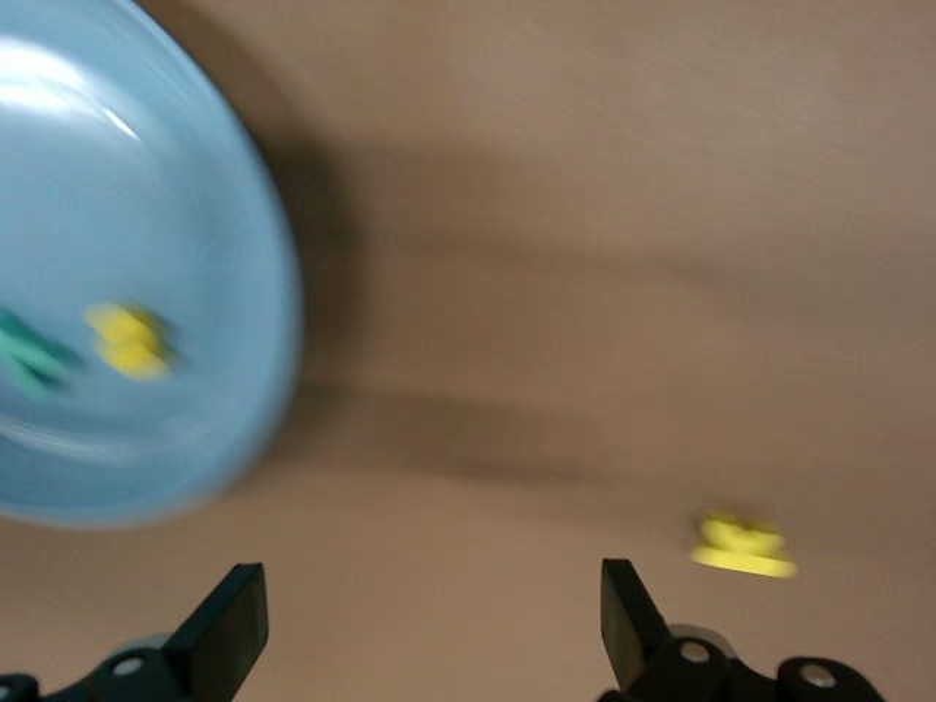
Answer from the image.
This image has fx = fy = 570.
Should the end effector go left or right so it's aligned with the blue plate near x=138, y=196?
left

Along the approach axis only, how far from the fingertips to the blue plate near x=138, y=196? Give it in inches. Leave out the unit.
1.3

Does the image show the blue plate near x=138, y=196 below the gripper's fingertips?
no

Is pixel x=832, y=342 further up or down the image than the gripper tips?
up

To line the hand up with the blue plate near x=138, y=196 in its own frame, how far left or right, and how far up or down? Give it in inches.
4.0 left, then 4.5 up

